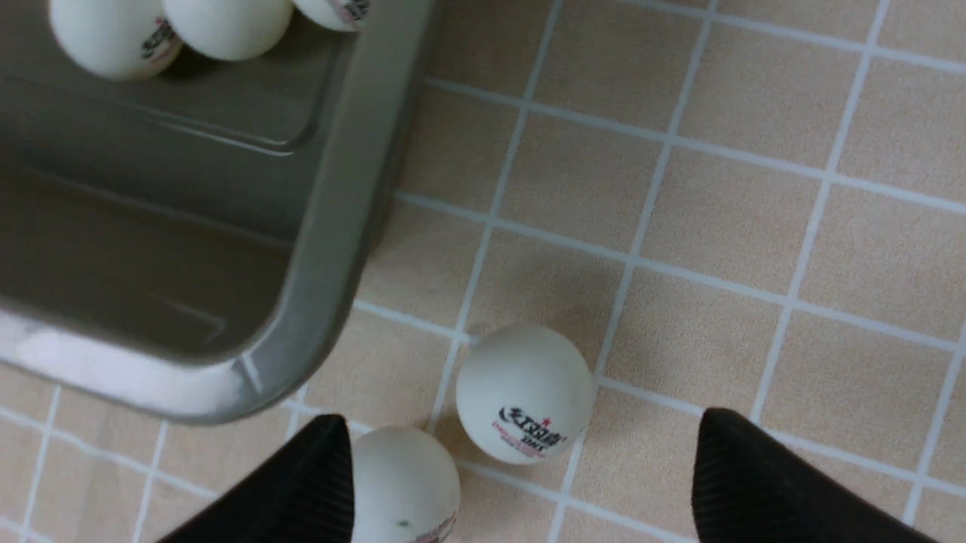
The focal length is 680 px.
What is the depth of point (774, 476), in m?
0.090
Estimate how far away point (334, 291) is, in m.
0.140
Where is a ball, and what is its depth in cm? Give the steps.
Location: (524, 379)
Edge pixels: (462, 425), (586, 363)
Span in pixels = √((586 - 462)² + (425 - 363)²) = 139 px
Real span ≈ 3.9 cm
Distance from the camera = focal length × real span / span in pixels = 680 × 3.9 / 139 = 19.1 cm
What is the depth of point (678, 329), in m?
0.215
